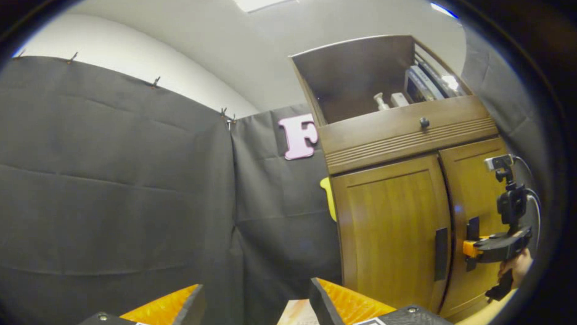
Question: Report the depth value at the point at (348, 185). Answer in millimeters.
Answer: 353 millimeters.

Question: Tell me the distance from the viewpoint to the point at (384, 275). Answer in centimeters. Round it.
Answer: 30 centimeters.

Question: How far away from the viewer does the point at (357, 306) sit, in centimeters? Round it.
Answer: 8 centimeters.

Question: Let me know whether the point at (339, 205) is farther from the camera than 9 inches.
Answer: Yes.

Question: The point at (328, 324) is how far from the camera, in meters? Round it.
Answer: 0.07 meters.

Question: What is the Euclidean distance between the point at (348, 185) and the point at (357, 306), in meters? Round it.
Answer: 0.28 meters.

